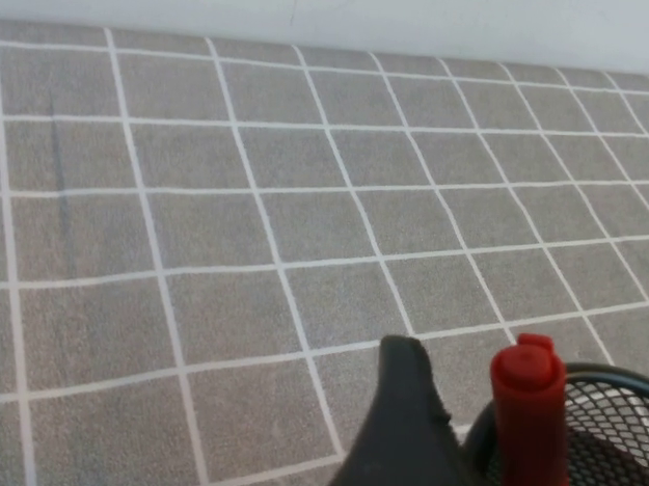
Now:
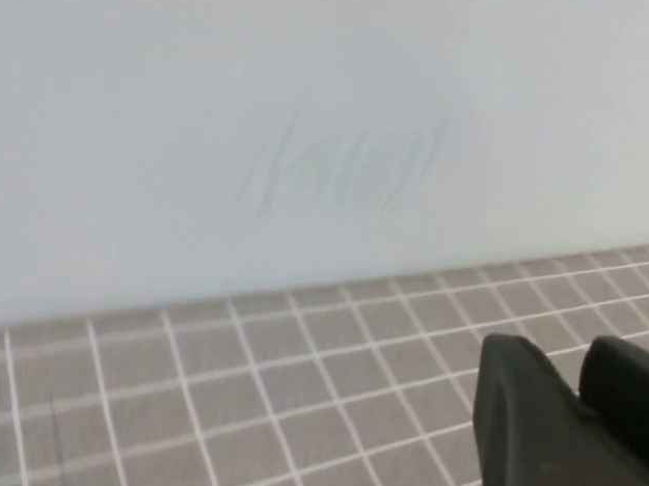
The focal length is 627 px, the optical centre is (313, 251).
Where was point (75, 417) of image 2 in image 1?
[83, 135]
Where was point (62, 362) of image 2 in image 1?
[69, 68]
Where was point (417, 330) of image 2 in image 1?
[530, 123]
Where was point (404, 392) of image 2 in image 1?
[513, 187]
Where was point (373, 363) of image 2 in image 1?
[475, 149]
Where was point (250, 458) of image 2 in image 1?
[318, 226]
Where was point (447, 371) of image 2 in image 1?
[565, 174]
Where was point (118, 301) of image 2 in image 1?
[149, 8]
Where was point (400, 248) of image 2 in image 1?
[521, 17]
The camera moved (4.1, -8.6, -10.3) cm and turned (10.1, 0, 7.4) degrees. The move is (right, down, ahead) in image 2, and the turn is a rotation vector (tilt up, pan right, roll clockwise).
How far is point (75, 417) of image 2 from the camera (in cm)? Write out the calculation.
Same point in image 1: (83, 135)
Lens distortion: small
Corrected for the turn = (83, 135) rotated by (-10.1, 0, -7.4) degrees = (80, 277)
Parallax in y = 277 - 417 = -140 px
Pixels from centre = 277 - 251 = 26 px
Depth = (focal length * move down - pixels from centre * move ahead) / parallax = (627 * (-8.6) - 26 * (-10.3)) / (-140) = (-5392.2 - (-267.8)) / (-140) = -5124.4 / (-140) = 36.6 cm
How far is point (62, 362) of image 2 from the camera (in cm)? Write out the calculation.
Same point in image 1: (69, 68)
Lens distortion: small
Corrected for the turn = (69, 68) rotated by (-10.1, 0, -7.4) degrees = (62, 214)
Parallax in y = 214 - 362 = -148 px
Pixels from centre = 214 - 251 = -37 px
Depth = (focal length * move down - pixels from centre * move ahead) / parallax = (627 * (-8.6) - (-37) * (-10.3)) / (-148) = (-5392.2 - 381.1) / (-148) = -5773.3 / (-148) = 39.0 cm
